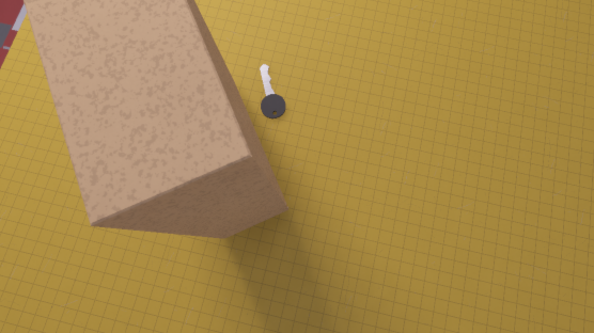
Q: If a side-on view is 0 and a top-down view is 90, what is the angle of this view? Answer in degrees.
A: 79
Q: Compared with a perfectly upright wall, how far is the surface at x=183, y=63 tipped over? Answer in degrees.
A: 90
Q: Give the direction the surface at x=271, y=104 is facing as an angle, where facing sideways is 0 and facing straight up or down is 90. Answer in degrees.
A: 90
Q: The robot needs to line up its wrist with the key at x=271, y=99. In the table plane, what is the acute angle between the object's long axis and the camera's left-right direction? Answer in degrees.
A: 86
